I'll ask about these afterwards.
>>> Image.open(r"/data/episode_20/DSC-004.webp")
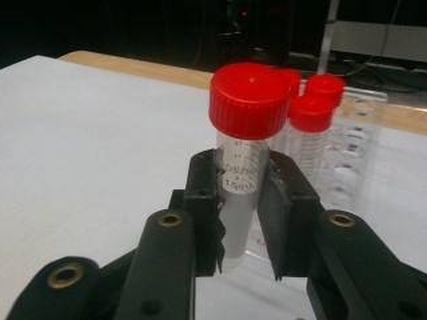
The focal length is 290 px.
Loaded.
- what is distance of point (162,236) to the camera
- roughly 6.3 centimetres
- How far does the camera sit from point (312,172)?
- roughly 16.7 centimetres
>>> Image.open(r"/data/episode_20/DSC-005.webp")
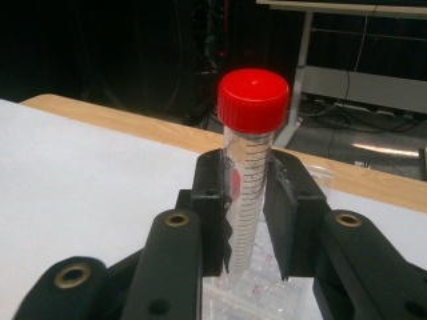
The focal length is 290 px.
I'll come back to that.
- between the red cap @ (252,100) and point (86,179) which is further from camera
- point (86,179)
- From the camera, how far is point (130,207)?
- roughly 32.9 centimetres
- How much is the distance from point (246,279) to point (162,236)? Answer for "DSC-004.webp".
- roughly 16.3 centimetres
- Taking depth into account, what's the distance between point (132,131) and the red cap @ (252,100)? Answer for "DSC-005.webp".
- roughly 47.6 centimetres
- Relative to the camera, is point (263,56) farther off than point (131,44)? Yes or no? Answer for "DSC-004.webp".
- yes
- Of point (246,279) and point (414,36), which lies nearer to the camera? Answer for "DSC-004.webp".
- point (246,279)
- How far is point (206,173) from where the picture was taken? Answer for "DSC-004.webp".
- roughly 8.2 centimetres
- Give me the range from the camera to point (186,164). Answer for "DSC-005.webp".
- roughly 39.7 centimetres
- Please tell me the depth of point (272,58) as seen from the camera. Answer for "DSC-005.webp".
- roughly 181.6 centimetres
